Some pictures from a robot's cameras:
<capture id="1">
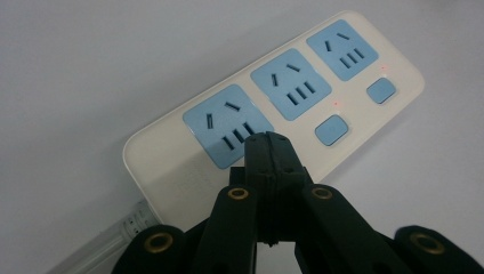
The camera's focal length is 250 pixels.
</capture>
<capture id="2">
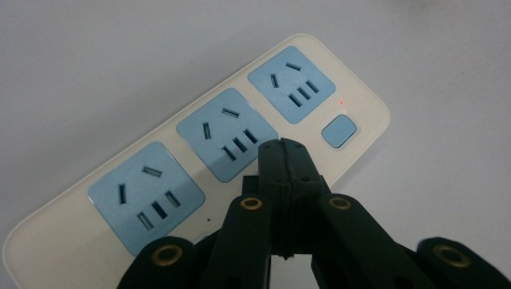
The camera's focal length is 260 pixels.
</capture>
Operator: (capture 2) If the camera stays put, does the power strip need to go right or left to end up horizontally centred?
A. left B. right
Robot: B.
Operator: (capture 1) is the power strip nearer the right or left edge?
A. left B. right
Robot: B.
